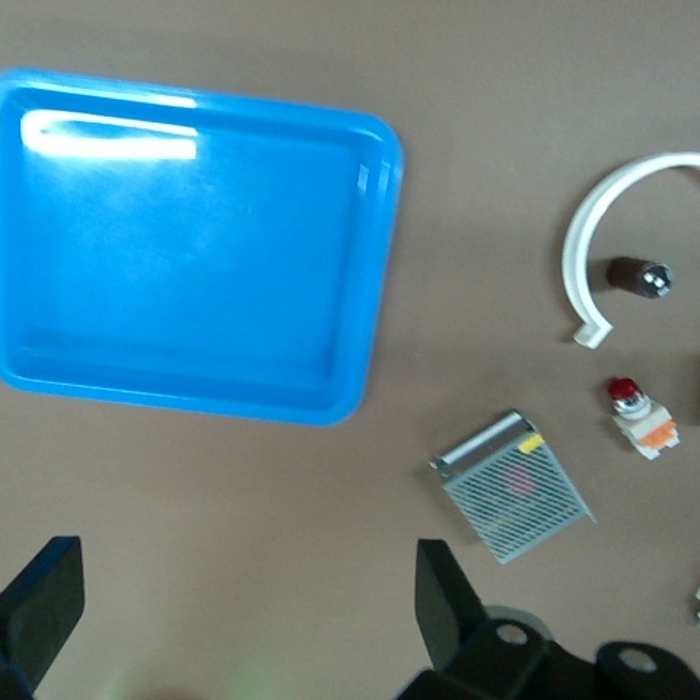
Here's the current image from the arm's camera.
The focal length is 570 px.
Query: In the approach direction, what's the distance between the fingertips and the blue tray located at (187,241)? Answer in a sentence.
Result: The blue tray located at (187,241) is 342 mm ahead.
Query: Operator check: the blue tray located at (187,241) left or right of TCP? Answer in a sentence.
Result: Pretty sure it's left.
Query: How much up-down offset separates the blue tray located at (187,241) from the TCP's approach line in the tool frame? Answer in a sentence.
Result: The blue tray located at (187,241) is 133 mm up.
